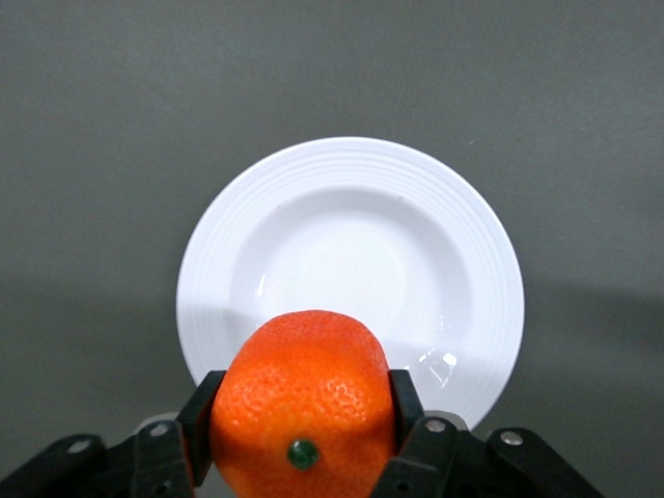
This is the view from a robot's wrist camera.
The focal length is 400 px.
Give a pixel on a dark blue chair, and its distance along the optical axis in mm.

I can't find the dark blue chair in this picture.

